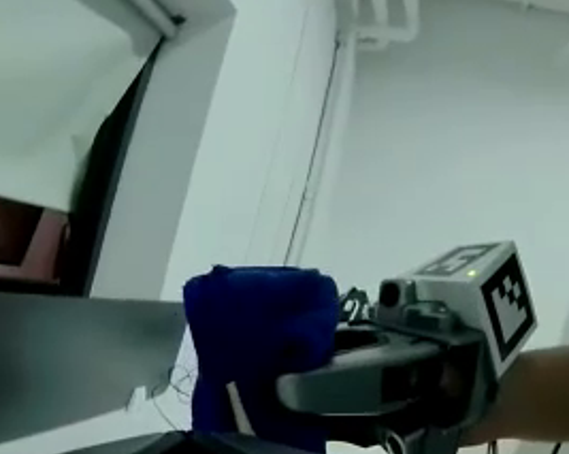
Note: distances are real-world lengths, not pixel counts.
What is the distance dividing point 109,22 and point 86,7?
0.076 meters

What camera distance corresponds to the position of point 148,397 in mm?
594

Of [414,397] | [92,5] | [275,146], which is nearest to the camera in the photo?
[414,397]

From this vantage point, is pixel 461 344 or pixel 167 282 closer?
pixel 461 344

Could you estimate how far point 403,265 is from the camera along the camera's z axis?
1846 millimetres

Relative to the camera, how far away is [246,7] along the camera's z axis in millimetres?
857

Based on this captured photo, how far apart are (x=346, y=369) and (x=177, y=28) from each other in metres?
0.999

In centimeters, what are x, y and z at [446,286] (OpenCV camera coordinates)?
(10.5, 3.5, 20.6)

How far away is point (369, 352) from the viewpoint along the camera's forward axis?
174 mm

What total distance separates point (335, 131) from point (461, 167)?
759mm

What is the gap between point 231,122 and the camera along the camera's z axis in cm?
87.9

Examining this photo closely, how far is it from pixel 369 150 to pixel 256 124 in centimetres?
117.4

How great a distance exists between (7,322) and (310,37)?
1.633 m

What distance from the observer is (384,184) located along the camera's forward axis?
77.91 inches

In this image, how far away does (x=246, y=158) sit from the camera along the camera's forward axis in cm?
101.7

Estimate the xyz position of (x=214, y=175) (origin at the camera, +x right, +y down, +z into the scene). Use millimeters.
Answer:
(-179, -137, 836)

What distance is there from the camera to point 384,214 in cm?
193.9

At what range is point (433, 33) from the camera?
2.110m

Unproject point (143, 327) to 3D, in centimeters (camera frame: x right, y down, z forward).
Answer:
(-26.1, 18.9, 54.7)

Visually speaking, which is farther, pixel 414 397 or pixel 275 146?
pixel 275 146

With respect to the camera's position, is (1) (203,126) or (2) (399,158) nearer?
(1) (203,126)

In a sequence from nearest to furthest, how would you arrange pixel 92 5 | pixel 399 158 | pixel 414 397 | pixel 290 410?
1. pixel 290 410
2. pixel 414 397
3. pixel 92 5
4. pixel 399 158

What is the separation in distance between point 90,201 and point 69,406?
57.6cm
